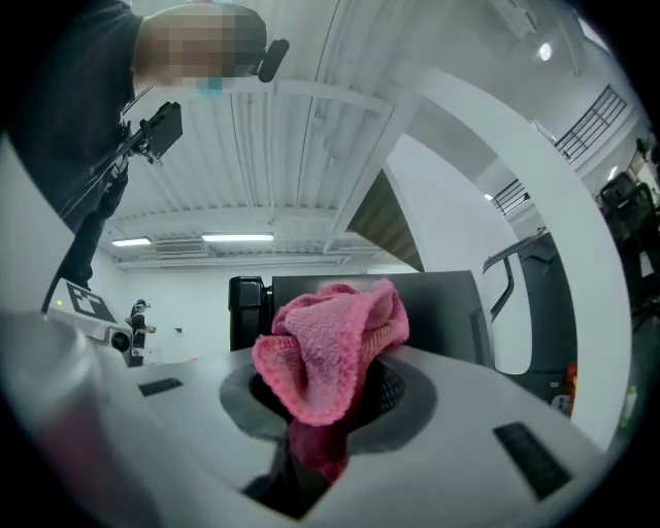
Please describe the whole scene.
A wide, curved view shows a pink cloth bunched up in front of the camera, with pale and dark gripper parts around it. Behind it is a large white indoor space with a ribbed ceiling, long lights and an upper level with railings. A person in dark clothing, whose face is blurred out, leans in at the upper left.

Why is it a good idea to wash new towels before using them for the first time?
To remove loose dye, lint and factory residue.

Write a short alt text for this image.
A pink cloth held in a dark gripper, seen through a wide-angle camera in a bright indoor space.

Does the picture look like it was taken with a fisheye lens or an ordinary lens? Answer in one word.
Fisheye

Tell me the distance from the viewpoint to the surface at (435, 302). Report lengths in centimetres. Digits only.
20

